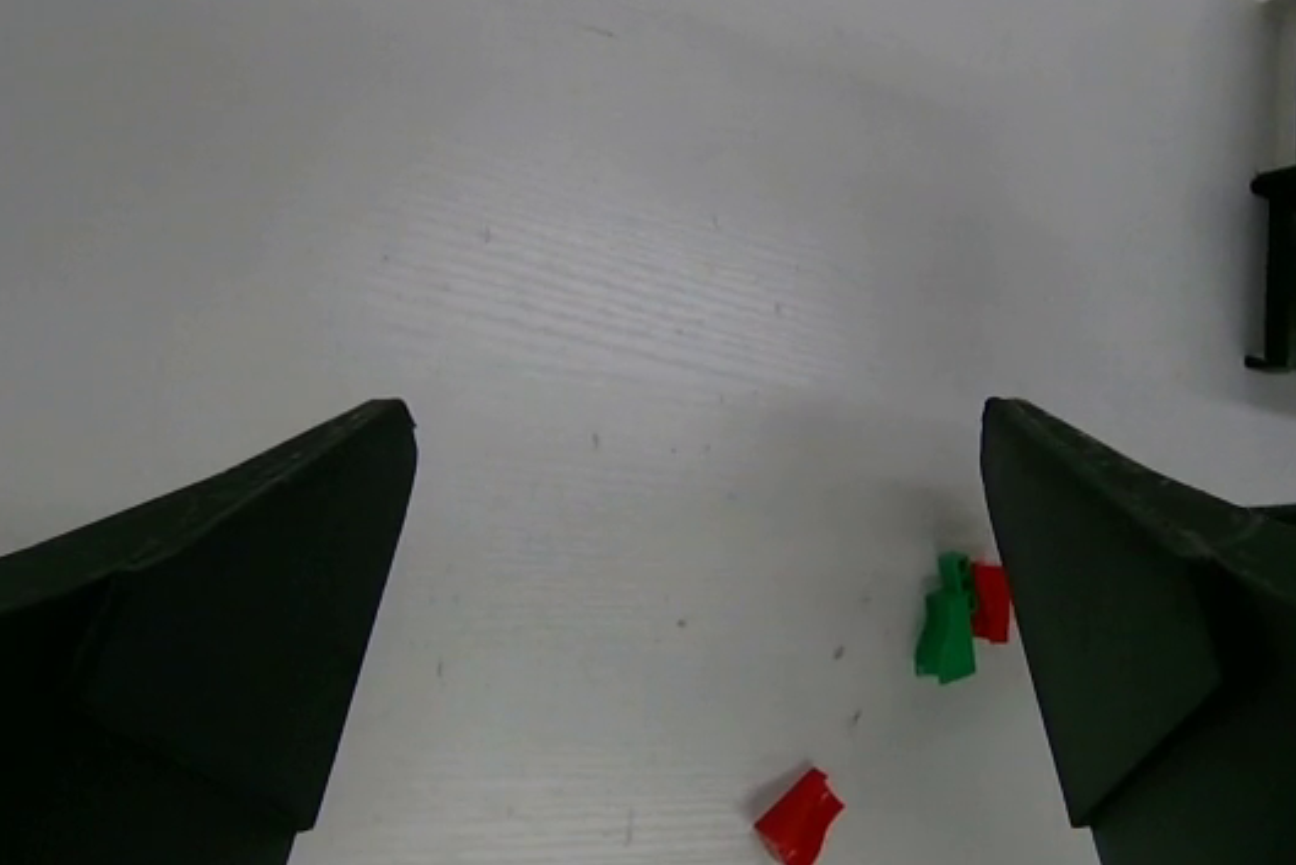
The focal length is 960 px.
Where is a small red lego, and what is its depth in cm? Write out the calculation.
Position in the image: (794, 829)
Edges: (782, 798), (824, 840)
Size in pixels = sqrt((824 - 782)**2 + (840 - 798)**2) = 59 px
Real size ~ 2.1 cm
Distance from the camera = focal length * real size / size in pixels = 960 * 2.1 / 59 = 34.2 cm
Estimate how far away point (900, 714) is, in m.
0.39
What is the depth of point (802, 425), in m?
0.38
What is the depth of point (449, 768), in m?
0.30
